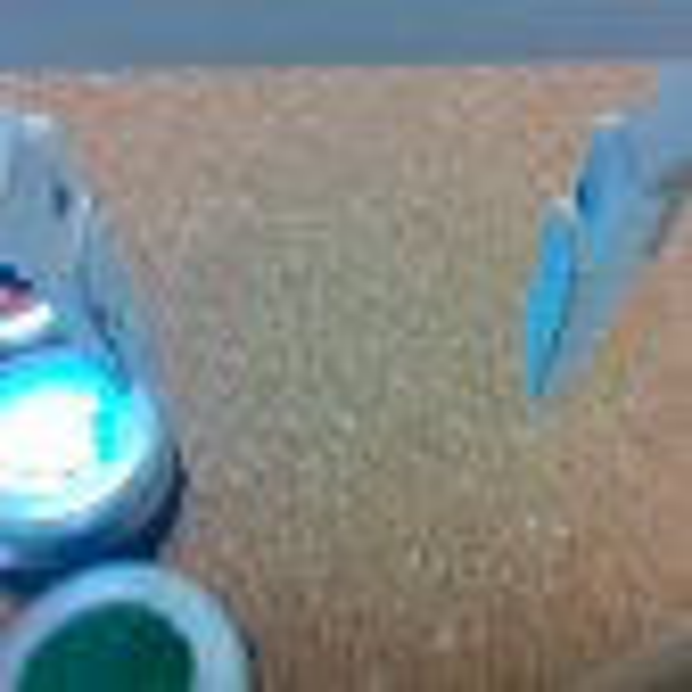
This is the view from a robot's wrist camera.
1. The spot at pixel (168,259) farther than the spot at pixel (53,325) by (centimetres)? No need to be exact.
7
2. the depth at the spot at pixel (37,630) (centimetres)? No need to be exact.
23
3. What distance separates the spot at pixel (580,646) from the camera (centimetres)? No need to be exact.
26
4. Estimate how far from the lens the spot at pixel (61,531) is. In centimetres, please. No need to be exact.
25
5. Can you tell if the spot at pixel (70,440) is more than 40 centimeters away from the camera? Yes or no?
No
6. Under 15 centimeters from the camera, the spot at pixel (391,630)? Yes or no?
No
